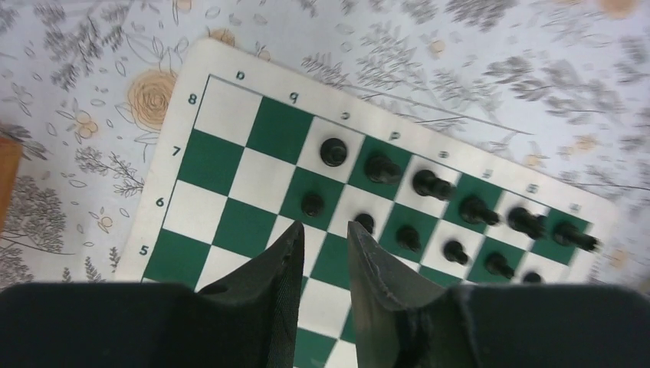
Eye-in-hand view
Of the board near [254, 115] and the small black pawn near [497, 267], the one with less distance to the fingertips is the board.
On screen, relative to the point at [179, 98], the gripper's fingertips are lower.
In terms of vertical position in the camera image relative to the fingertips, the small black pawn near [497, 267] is further down.
